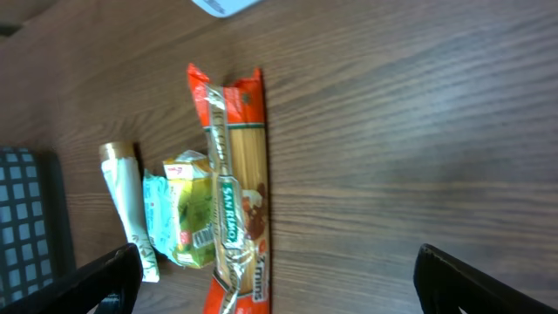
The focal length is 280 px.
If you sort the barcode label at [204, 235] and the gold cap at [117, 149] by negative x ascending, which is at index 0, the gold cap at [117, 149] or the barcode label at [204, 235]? the barcode label
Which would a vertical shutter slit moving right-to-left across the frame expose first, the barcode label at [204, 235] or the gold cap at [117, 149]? the barcode label
